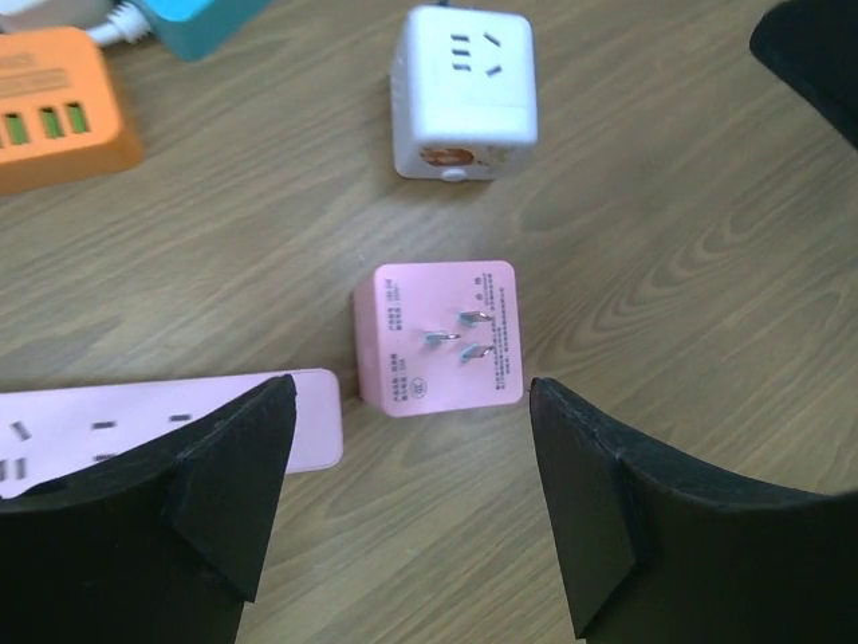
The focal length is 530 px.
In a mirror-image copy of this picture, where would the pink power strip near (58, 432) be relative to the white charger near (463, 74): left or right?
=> right
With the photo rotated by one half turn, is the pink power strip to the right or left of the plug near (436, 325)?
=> right
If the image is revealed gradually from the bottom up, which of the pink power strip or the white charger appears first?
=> the pink power strip
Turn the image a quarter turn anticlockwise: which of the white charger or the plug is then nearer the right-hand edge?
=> the plug
